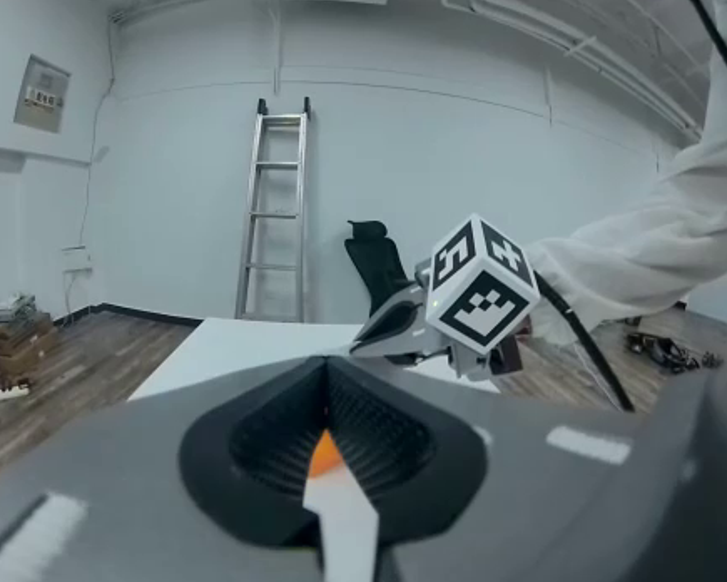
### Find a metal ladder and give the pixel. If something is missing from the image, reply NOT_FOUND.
(276,214)

